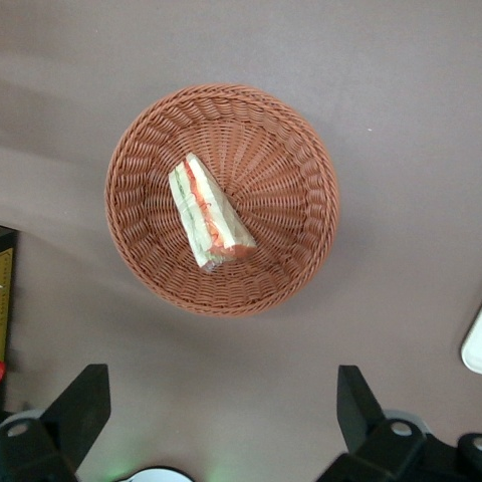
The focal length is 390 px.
What is the remaining forward travel for the fingers to reach the sandwich (mm)? Reply in plain English.

The sandwich: 291 millimetres.

Does the end effector have to travel left to line up with the sandwich? Reply YES or NO.

YES.

Which way, up or down in its own camera frame, should the end effector shift to point directly at the sandwich? Reply in plain English.

Go up.

